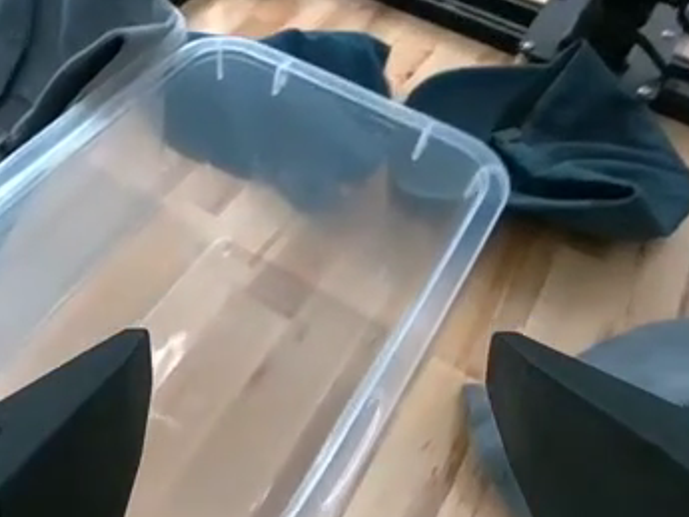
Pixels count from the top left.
Operator: what is distance of the bin near [228, 268] to the camera
(Unit: meters) Round it.
Robot: 0.44 m.
Operator: which one closer to camera, the surface at [460, 348] or the surface at [550, 24]?
Robot: The surface at [460, 348].
Operator: How far apart, point to point, are the surface at [550, 24] and the bin near [228, 268] in meters? Round it.
Robot: 0.40 m.
Operator: Estimate the camera's range to the surface at [34, 344]. (Unit: meters) Round it.
Robot: 0.38 m.
Operator: How much more distant from the viewpoint is the surface at [396, 266] than the surface at [156, 124] in meters? Round it.
Robot: 0.11 m.
Operator: Depth of the surface at [352, 278] from the viewer in meters? Round it.
Robot: 0.46 m.
Operator: So how far away from us is the surface at [74, 166] in this picture in meters? Round it.
Robot: 0.31 m.
